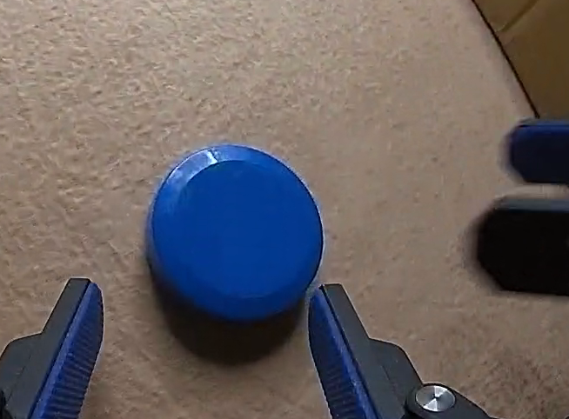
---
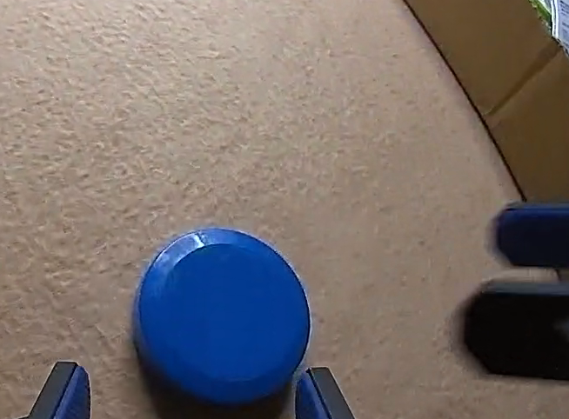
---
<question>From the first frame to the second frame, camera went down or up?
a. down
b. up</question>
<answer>b</answer>
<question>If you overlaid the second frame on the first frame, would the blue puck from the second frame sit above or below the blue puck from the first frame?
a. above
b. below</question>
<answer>b</answer>
